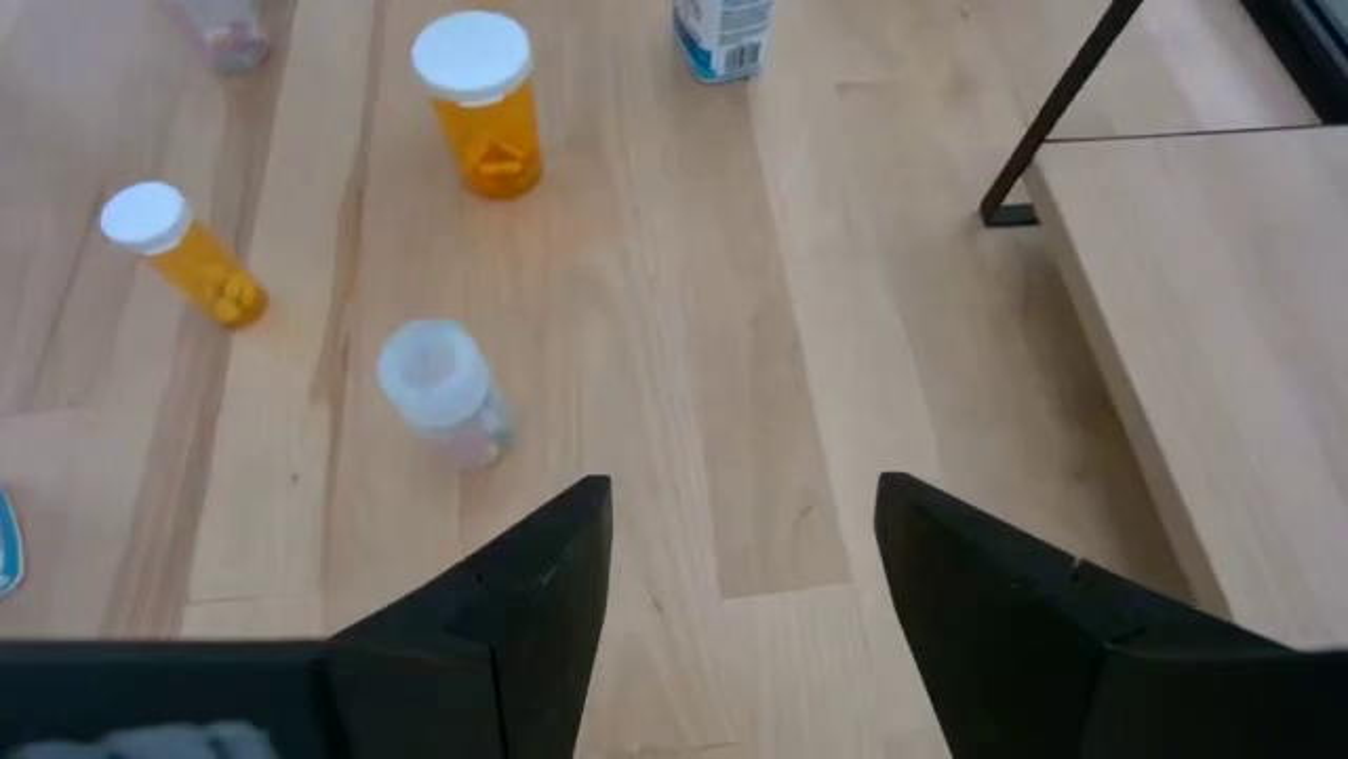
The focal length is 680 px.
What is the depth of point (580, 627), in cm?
8.3
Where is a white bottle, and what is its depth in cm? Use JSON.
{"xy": [437, 382], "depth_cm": 21.0}
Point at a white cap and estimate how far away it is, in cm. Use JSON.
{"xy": [470, 51], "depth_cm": 26.2}
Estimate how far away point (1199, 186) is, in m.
0.272
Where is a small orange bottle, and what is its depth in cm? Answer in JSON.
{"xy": [148, 222], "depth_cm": 22.8}
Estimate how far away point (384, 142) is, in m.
0.325
